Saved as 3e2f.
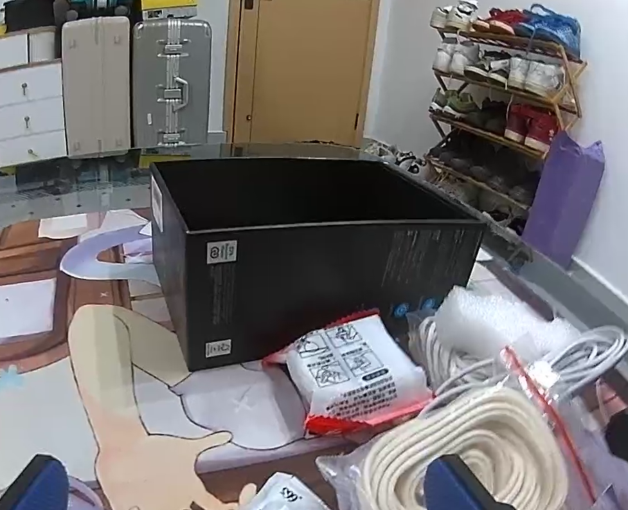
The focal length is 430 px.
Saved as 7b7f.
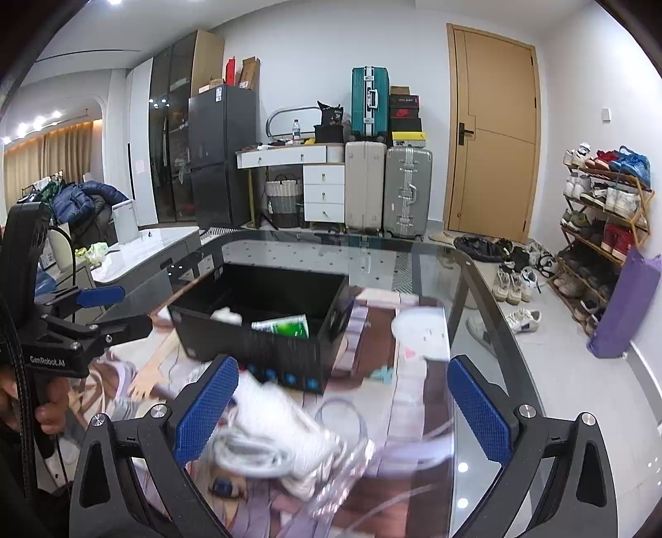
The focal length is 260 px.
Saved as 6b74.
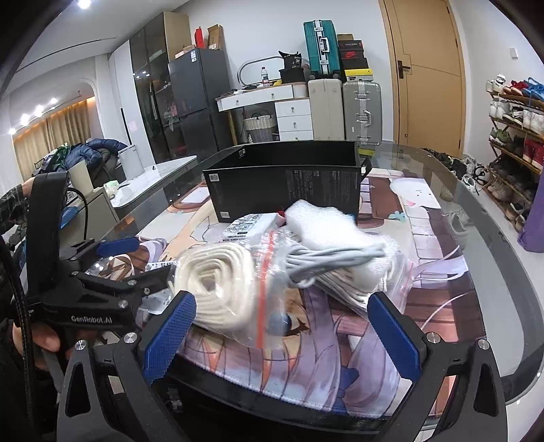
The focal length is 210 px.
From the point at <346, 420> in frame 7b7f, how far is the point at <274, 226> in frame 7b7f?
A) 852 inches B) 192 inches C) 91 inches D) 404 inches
C
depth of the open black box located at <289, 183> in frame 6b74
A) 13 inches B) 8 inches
B
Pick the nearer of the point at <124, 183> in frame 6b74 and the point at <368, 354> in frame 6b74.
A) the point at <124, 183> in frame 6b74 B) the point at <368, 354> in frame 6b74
B
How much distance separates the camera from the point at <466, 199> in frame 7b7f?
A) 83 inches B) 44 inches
A
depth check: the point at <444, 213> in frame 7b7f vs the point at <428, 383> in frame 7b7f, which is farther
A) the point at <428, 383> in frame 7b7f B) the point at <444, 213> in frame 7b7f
B
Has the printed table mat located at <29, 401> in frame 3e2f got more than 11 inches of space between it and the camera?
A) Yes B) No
B
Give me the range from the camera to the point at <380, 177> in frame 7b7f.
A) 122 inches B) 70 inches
B
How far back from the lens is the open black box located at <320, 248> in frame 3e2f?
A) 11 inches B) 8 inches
B
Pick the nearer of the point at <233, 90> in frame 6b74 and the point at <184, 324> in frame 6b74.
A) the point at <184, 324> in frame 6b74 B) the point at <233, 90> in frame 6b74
A
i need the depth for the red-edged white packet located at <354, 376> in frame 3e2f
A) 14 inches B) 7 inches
B
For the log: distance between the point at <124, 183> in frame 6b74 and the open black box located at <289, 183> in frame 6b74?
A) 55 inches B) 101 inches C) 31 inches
A
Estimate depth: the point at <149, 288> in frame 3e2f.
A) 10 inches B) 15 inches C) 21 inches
A
